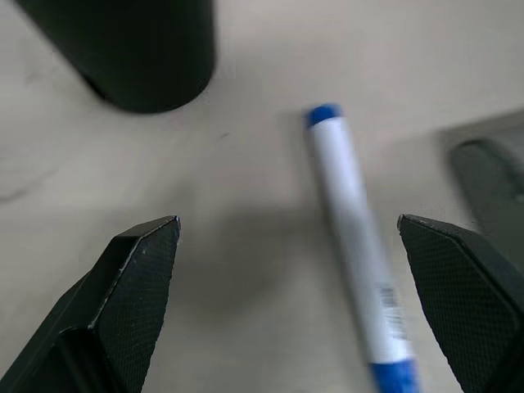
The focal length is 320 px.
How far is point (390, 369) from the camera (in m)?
0.114
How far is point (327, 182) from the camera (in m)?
0.134
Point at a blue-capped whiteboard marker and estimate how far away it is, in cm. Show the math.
Location: (364, 259)
Endpoints: (341, 256), (383, 245)
Size in pixels = √((383 - 341)² + (256 - 245)²) = 43 px
Physical size ≈ 1.7 cm
Depth = focal length × physical size / size in pixels = 320 × 1.7 / 43 = 12.7 cm
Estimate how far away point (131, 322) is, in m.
0.067
